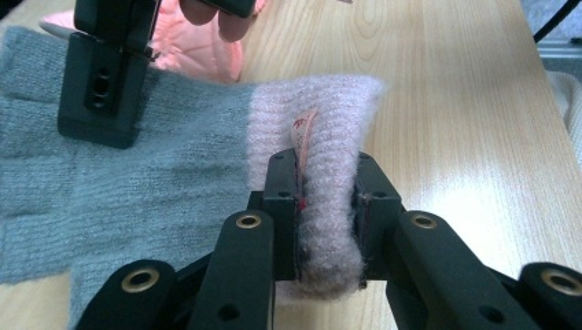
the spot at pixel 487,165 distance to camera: 17.9 cm
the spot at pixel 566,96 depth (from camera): 21.2 cm
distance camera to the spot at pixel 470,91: 21.1 cm
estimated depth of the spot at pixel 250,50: 27.8 cm
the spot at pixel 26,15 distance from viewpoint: 39.7 cm
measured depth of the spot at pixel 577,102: 20.7 cm
